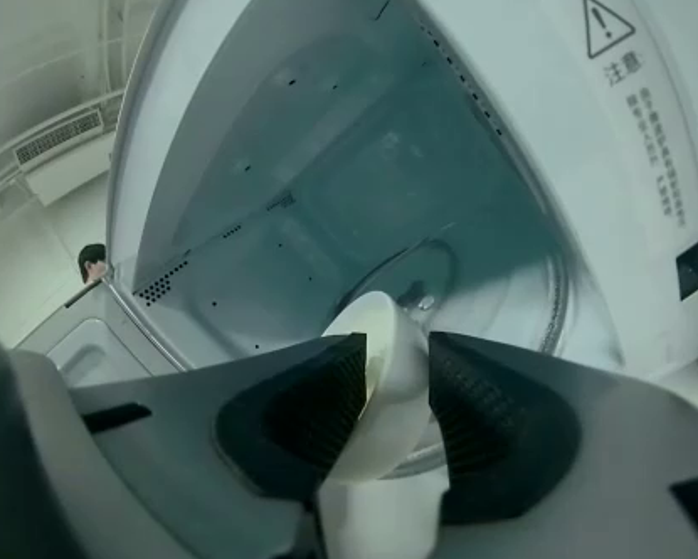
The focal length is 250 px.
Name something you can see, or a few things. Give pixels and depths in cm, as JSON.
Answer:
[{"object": "cavity walls", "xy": [360, 127], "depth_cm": 27.6}]

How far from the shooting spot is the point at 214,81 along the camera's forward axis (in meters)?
0.063

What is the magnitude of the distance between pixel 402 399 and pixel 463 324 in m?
0.079

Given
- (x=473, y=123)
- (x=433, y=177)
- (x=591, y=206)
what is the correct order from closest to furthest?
(x=591, y=206)
(x=473, y=123)
(x=433, y=177)

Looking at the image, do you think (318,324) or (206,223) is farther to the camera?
(318,324)

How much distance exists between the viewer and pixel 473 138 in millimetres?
235

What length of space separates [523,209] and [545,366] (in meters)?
0.172

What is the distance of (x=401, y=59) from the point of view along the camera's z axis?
162 millimetres

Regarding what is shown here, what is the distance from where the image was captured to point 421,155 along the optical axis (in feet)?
0.904

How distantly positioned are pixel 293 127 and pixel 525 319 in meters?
0.243

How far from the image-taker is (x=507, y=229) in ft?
0.624

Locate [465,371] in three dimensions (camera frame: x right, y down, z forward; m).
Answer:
(0.038, 0.033, 0.082)

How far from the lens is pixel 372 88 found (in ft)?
0.691

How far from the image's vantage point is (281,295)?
0.341 m

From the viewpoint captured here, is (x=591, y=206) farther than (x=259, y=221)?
No

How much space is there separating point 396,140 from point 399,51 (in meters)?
0.138

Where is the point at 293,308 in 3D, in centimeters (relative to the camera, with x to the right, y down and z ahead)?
(-7.3, 3.9, 34.4)

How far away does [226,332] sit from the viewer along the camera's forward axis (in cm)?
26.8
